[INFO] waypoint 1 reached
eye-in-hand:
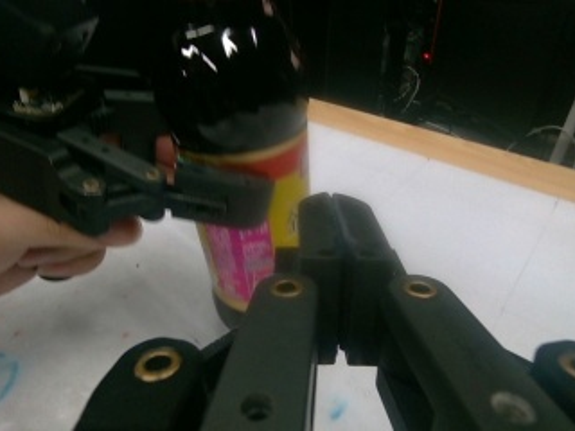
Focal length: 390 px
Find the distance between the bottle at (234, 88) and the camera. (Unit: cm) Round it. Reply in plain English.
Looks like 14 centimetres.

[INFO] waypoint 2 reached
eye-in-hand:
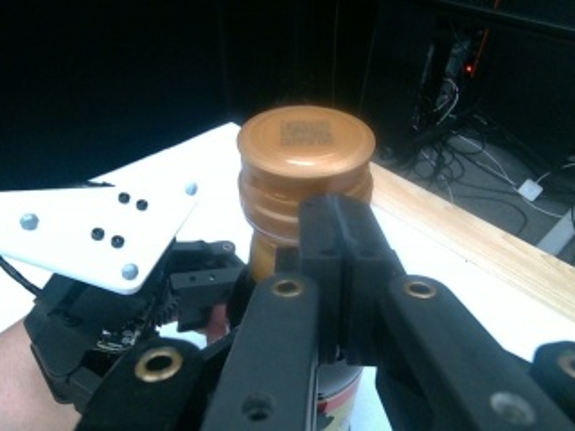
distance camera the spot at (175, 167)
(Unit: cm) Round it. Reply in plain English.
51 centimetres or so.

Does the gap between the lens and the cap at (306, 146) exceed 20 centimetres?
no

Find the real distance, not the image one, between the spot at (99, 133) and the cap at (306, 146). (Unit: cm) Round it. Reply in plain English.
Roughly 78 centimetres.

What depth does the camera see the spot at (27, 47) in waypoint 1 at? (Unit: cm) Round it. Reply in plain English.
It's about 14 centimetres away.

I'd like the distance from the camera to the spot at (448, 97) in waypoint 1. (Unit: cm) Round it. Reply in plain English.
It's about 178 centimetres away.

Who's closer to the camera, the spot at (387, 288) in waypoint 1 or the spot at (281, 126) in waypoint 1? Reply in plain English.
The spot at (387, 288) in waypoint 1.

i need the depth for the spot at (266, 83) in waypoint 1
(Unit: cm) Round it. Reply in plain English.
14 centimetres.

